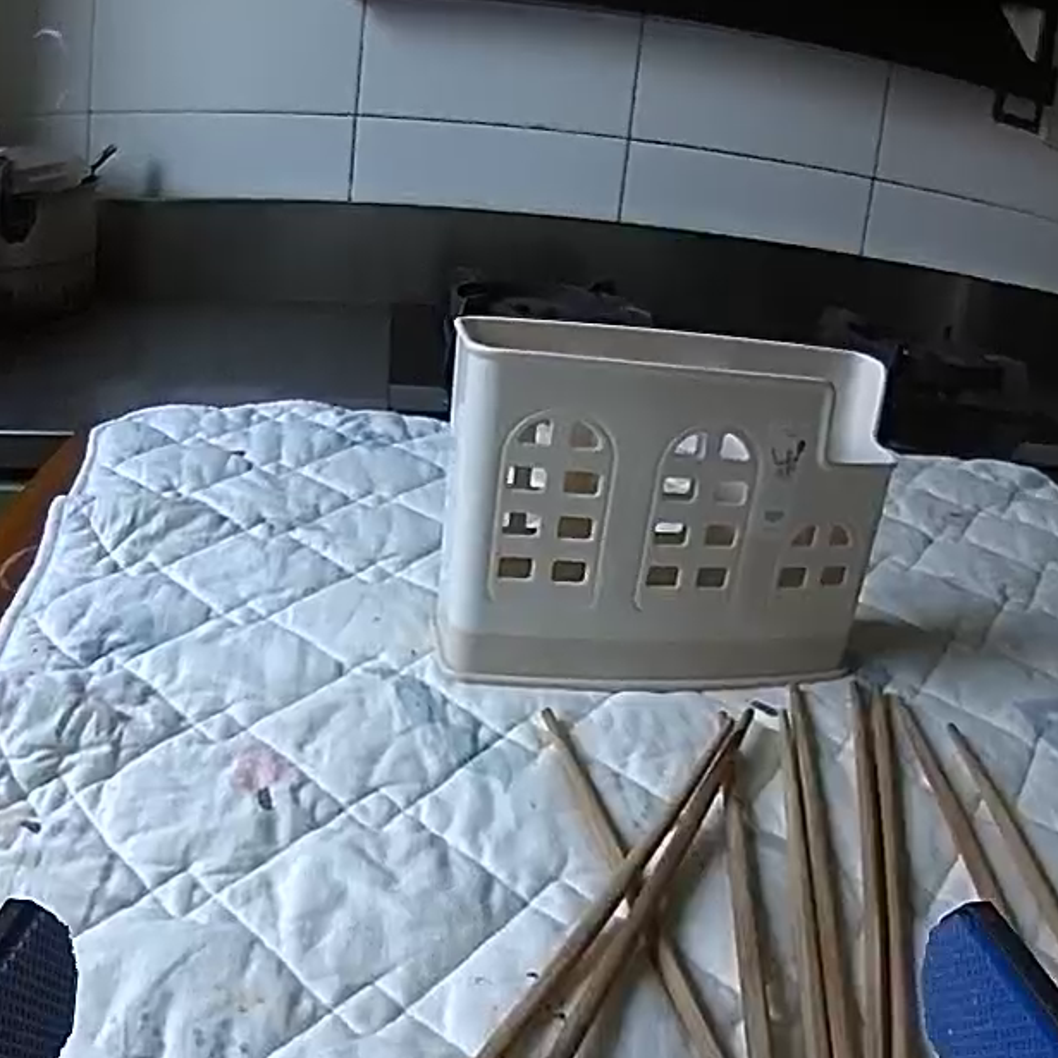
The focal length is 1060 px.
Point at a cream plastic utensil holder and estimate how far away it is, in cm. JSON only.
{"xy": [661, 506], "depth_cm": 42.3}
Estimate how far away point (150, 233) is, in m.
1.167
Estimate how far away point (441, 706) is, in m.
0.432
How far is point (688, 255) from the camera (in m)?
1.244
